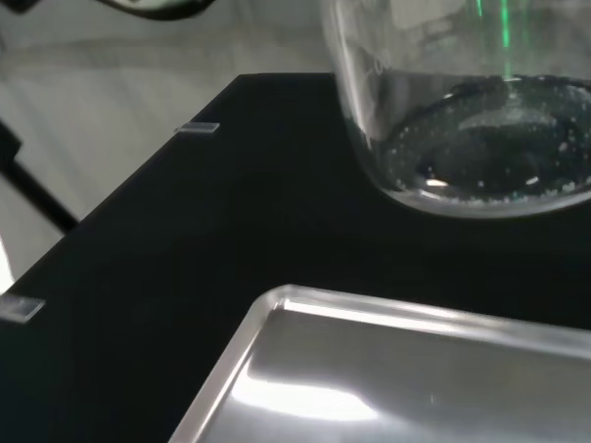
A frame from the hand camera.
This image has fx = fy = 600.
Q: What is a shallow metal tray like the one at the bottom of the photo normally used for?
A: Holding or carrying items
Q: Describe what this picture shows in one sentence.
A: A clear, rounded container with small specks or bubbles near its base is seen above a black surface, with a shiny silver metal tray in the foreground and a grey floor-like area behind.
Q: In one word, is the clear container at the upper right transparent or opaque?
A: Transparent
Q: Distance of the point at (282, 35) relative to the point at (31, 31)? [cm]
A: about 49.4 cm
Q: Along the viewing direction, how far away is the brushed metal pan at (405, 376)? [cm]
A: about 24.0 cm
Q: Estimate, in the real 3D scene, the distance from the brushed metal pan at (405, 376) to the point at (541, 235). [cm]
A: about 22.6 cm
